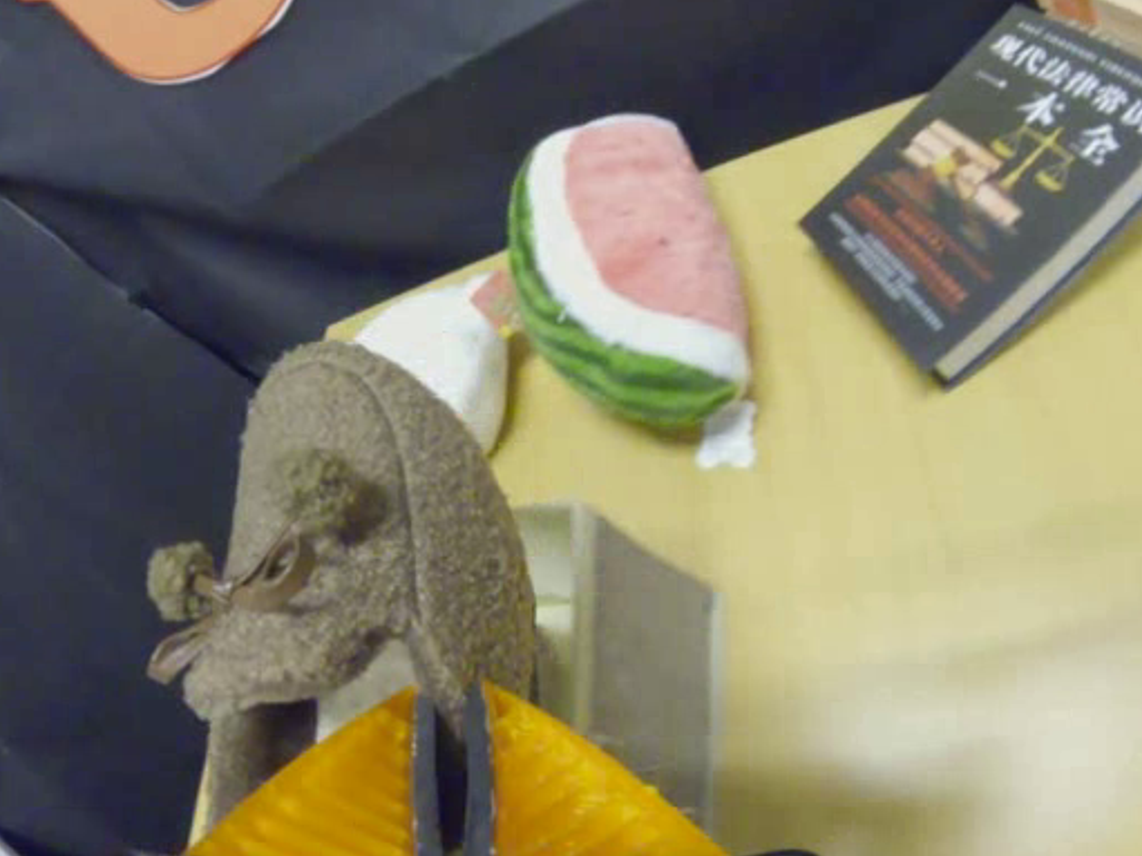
Question: For a 0.11 m opening, is the plush watermelon slice at column 626, row 278 narrow enough?
(a) Yes
(b) No
Answer: (b)

Question: The plush watermelon slice at column 626, row 278 is how far from the dark book at column 1033, row 150?
(a) 0.087 m
(b) 0.291 m
(c) 0.159 m
(d) 0.048 m
Answer: (b)

Question: What depth does the camera see the plush watermelon slice at column 626, row 278 at?
(a) 0.671 m
(b) 1.026 m
(c) 0.438 m
(d) 0.286 m
Answer: (c)

